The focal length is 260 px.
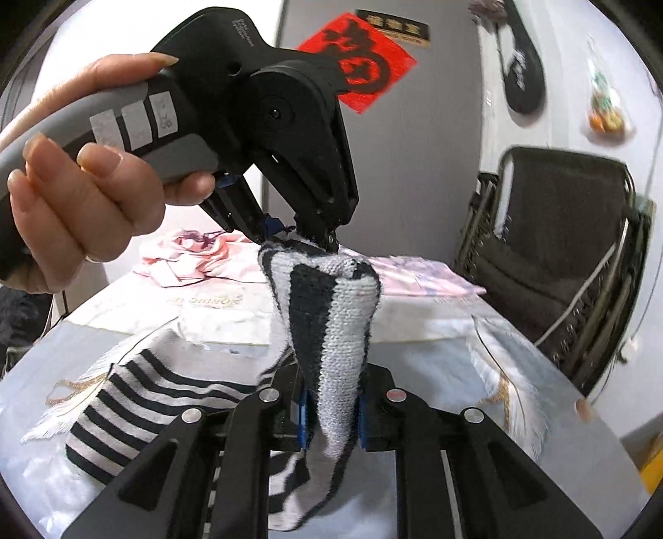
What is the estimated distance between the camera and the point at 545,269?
0.504 m

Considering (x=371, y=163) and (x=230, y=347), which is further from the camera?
(x=371, y=163)

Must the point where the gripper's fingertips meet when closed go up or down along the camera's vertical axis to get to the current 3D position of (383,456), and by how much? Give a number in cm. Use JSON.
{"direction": "down", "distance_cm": 12.6}

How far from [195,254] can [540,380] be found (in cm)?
77.5

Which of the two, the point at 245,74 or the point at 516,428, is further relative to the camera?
the point at 516,428

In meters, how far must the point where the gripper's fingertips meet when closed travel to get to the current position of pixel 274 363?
0.221

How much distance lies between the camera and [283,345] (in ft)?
1.213

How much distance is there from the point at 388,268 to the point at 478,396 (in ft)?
1.342

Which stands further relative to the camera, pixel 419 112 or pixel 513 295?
pixel 419 112

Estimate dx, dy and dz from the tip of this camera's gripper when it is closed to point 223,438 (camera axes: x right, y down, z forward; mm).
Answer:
(-35, 12, -65)

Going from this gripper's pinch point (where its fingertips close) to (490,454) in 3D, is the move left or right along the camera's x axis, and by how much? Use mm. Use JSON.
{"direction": "right", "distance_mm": 42}

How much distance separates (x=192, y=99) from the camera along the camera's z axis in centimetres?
6.9

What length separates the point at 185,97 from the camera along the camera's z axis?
6.7cm

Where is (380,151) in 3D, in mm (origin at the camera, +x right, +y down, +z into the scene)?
(157, -437, 764)

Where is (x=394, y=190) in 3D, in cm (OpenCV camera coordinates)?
(20.9, -31.7, 81.9)

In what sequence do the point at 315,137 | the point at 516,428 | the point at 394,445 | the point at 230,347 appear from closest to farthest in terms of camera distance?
the point at 394,445 → the point at 315,137 → the point at 516,428 → the point at 230,347

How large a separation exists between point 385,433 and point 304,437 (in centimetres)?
2.5

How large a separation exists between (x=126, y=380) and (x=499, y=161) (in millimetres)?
1103

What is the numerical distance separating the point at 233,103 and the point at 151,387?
31.2 cm

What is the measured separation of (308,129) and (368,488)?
0.833 feet

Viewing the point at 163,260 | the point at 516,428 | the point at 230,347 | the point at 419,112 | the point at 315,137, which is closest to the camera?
the point at 315,137

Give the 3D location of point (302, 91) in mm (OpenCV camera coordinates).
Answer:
(-12, -73, 77)

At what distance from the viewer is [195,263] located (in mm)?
564

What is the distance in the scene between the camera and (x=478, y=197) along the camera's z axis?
0.740m

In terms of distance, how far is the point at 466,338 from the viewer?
16.03 inches

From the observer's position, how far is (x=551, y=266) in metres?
0.524

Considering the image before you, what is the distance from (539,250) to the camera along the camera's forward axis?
56.7cm
